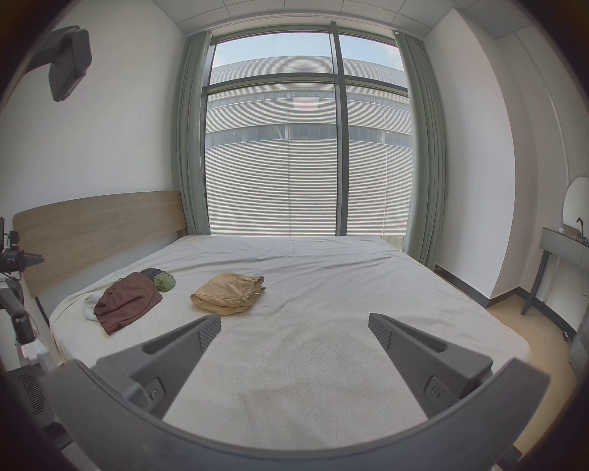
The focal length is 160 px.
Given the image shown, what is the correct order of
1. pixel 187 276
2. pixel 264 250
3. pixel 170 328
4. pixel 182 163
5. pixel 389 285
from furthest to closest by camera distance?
pixel 182 163 > pixel 264 250 > pixel 187 276 > pixel 389 285 > pixel 170 328

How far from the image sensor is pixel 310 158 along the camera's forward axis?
1.461m

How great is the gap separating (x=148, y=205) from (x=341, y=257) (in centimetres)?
154.5

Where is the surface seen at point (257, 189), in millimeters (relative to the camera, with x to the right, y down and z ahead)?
(-368, -456, 1535)

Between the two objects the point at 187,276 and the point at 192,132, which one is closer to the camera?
the point at 187,276

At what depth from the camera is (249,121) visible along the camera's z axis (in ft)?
4.529

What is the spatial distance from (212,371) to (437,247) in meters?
1.988

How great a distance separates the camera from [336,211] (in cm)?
155.7

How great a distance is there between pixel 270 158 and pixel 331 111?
816mm

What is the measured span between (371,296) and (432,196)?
4.526 feet

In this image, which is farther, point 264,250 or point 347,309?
point 264,250

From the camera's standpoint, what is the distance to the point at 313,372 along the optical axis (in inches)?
11.70

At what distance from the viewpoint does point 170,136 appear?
122.0cm

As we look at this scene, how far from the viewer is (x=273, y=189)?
1.532 metres

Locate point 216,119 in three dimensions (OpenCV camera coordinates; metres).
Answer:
(-0.832, -1.252, 1.370)

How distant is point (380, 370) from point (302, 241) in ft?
3.513

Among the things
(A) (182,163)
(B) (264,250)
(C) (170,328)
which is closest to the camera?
(C) (170,328)

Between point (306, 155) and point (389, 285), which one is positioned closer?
point (389, 285)

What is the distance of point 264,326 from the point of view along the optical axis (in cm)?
44.7

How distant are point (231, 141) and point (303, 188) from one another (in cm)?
90.2

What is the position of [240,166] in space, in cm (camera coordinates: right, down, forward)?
(-54.2, -69.5, 148.3)

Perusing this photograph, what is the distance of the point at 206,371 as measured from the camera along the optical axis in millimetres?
281

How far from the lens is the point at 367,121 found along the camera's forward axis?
50.16 inches
